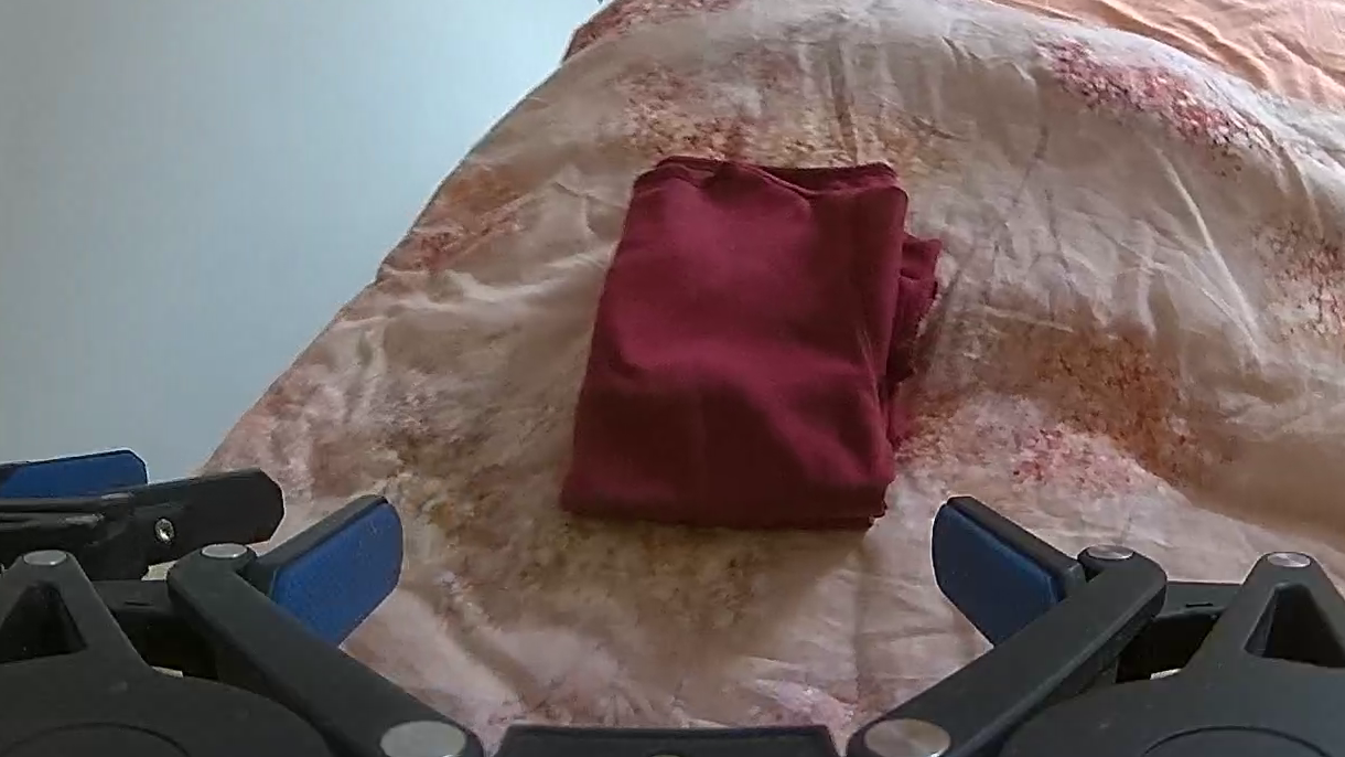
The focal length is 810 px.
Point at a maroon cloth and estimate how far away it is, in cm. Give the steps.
Location: (764, 299)
Edge pixels: (597, 313), (908, 372)
Span in pixels = sqrt((908 - 597)^2 + (372 - 313)^2) = 317 px
True span: about 19.3 cm
Depth = focal length * true span / span in pixels = 810 * 19.3 / 317 = 49.3 cm
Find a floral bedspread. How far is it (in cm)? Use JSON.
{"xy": [1223, 324], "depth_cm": 41.3}
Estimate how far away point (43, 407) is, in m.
1.02
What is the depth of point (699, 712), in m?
0.38
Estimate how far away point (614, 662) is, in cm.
41.2
